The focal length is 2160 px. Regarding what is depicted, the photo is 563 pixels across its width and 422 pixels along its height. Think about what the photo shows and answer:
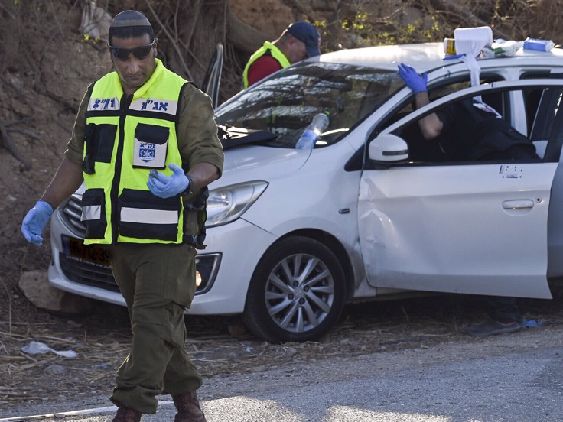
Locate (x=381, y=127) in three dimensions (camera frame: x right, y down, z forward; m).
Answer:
(0.65, -0.54, 14.01)

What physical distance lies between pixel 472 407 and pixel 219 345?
397 centimetres

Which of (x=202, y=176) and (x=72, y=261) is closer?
(x=202, y=176)

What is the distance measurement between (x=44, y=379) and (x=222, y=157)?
406 centimetres

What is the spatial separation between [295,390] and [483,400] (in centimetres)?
115

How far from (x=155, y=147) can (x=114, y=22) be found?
0.51 m

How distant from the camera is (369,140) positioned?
13.8 m

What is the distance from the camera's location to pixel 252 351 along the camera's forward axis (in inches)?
525

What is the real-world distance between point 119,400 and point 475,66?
666 cm

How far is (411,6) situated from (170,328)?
17.8 meters

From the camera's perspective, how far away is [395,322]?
1519 centimetres

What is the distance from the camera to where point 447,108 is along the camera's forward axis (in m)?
14.1

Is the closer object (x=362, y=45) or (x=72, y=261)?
(x=72, y=261)

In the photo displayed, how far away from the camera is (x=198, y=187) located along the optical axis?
27.4 feet

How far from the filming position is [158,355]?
27.3 feet

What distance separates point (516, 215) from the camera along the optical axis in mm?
13407

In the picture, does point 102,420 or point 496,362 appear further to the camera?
point 496,362

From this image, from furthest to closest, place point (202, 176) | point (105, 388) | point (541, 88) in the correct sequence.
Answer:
1. point (541, 88)
2. point (105, 388)
3. point (202, 176)

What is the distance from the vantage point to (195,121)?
8489 mm

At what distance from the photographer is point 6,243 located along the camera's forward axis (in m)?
17.0

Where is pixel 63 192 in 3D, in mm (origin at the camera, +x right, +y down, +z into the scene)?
(-897, -77, 8905)

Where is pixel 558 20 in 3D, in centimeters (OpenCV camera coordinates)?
(338, -232, 2638)

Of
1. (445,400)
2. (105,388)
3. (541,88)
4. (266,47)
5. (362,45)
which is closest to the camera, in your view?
(445,400)
